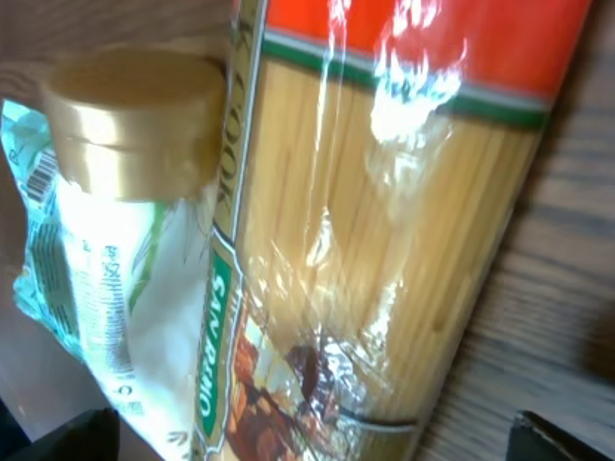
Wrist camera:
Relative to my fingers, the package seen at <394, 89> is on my right.
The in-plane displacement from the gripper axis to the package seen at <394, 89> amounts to 0.6 in right and 2.5 in up.
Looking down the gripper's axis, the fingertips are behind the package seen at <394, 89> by 0.9 in.
